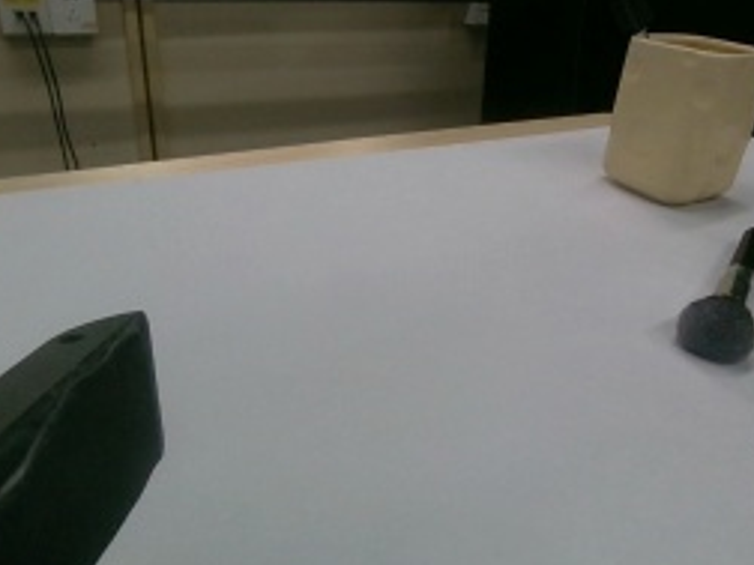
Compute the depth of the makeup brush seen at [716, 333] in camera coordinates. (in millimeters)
297 mm
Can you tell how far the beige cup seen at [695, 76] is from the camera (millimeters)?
429 mm
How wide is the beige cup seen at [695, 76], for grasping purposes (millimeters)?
94 mm
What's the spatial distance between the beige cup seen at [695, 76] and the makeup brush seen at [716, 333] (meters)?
0.216 m
